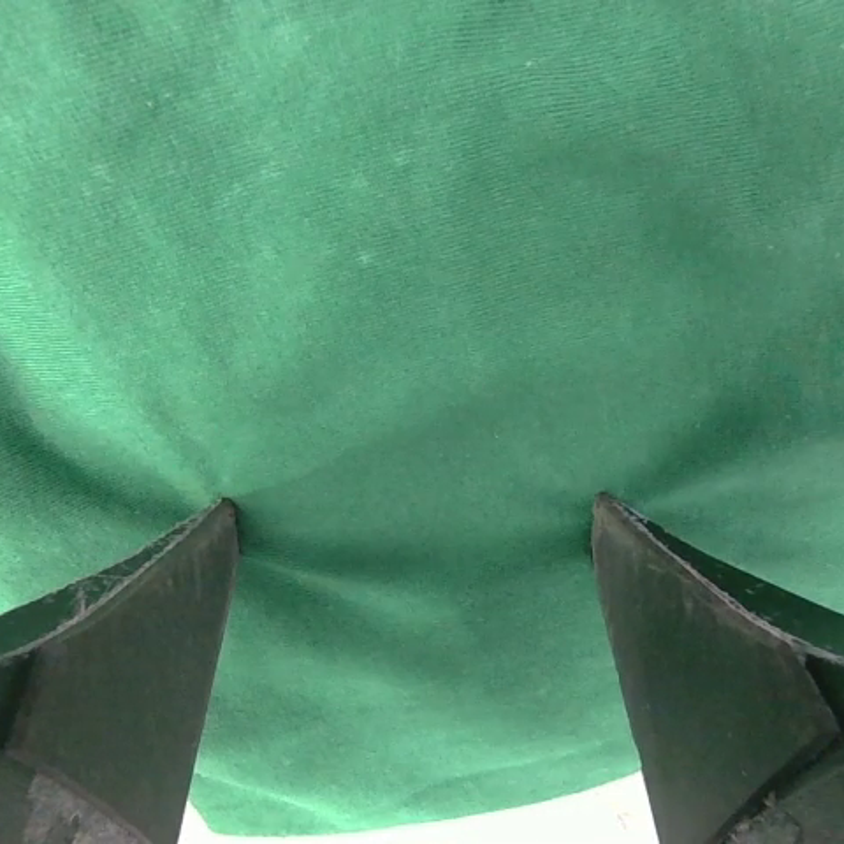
Gripper aimed at the green cloth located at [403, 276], within 3 cm? -> no
Along the approach axis, how far is the green cloth ahead of the jaws? Tell me briefly. -> 1.8 cm ahead.
